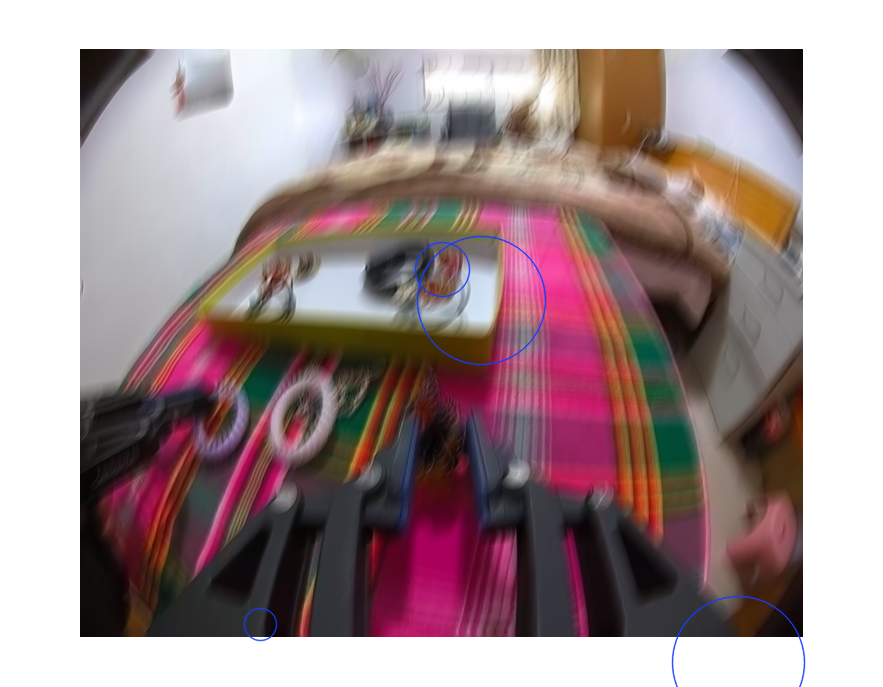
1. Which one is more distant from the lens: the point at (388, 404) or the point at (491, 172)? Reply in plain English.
The point at (491, 172) sits farther back.
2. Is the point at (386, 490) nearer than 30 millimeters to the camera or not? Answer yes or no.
No.
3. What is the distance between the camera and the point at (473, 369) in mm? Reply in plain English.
174 millimeters, roughly.
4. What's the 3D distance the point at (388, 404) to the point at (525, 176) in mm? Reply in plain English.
937 millimeters
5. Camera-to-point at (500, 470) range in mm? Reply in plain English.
78 millimeters or so.
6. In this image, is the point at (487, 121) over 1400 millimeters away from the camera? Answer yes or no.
Yes.
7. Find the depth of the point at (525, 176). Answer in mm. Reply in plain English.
The camera is 777 millimeters from the point at (525, 176).
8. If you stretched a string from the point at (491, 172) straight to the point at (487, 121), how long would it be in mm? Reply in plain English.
Looks like 1962 millimeters.
